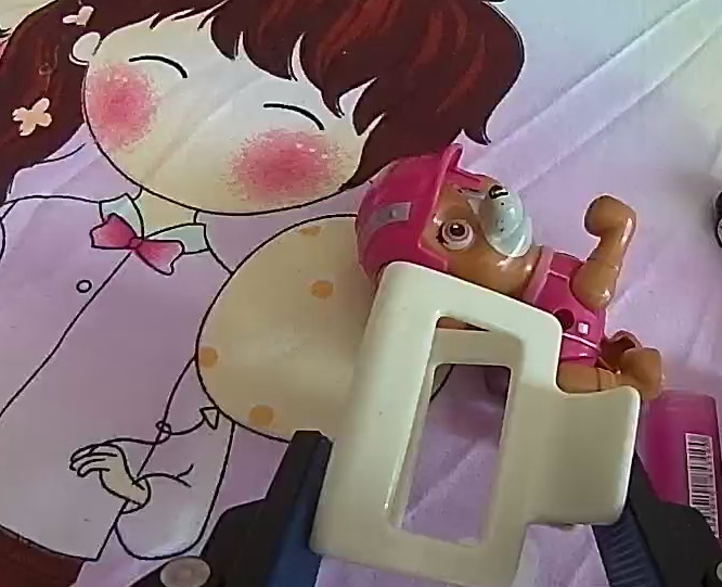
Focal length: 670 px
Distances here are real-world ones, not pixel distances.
Please estimate how far the spot at pixel <110, 52> lies from the spot at pixel <108, 411>. 11.4 centimeters
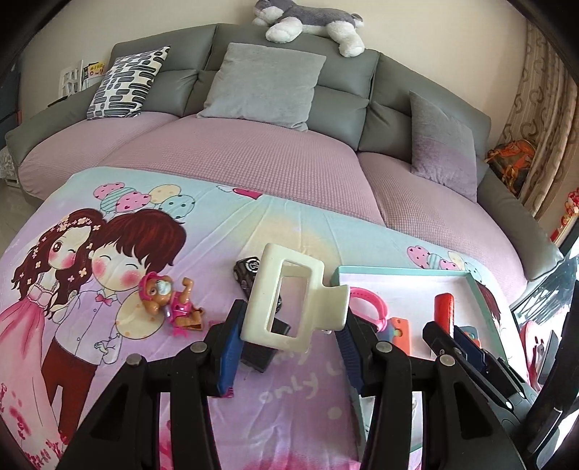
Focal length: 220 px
Please estimate how far the spot at pixel <244, 184> lies from the spot at pixel <182, 202>. 13.4 centimeters
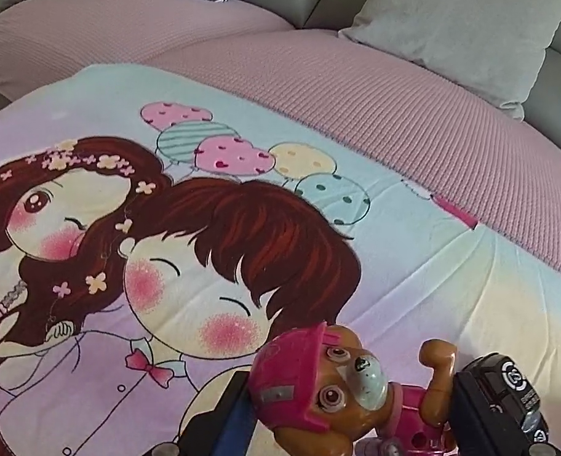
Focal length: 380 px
Please estimate how far the spot at pixel <557, 397> lies from the spot at pixel <277, 256>. 21.6 centimeters
